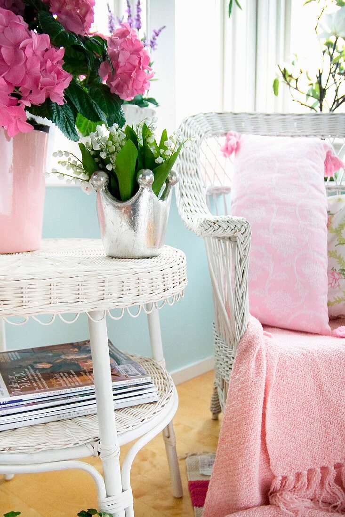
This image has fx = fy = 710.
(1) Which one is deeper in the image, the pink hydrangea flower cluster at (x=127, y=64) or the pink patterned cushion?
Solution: the pink patterned cushion
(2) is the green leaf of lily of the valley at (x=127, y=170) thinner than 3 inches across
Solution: yes
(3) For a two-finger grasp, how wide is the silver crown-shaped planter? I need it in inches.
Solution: around 4.6 inches
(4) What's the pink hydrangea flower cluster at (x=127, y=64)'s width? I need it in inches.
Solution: around 3.2 inches
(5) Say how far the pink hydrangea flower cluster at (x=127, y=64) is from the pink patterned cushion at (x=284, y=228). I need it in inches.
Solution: around 22.4 inches
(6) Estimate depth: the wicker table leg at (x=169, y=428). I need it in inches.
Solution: around 56.1 inches
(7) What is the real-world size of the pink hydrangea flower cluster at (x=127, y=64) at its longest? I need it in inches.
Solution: around 5.0 inches
